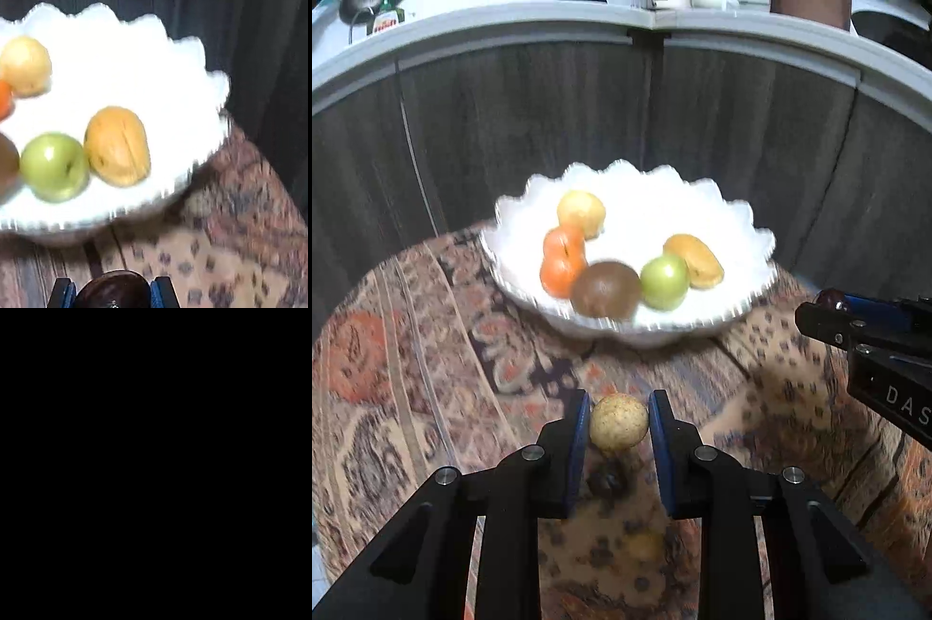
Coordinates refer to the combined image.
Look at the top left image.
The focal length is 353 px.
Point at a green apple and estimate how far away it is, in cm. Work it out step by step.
Pixel: (55, 166)
Opposite edges: (39, 134), (70, 198)
Span in the image = √((70 - 39)² + (198 - 134)²) = 71 px
Actual span ≈ 5.0 cm
Distance = focal length · actual span / span in the image = 353 · 5.0 / 71 = 24.9 cm
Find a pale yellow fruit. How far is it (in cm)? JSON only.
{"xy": [24, 65], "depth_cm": 30.8}
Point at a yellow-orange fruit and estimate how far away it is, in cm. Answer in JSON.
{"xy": [118, 145], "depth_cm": 25.4}
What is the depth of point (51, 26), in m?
0.35
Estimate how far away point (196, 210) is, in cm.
25.3
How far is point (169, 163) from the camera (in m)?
0.26
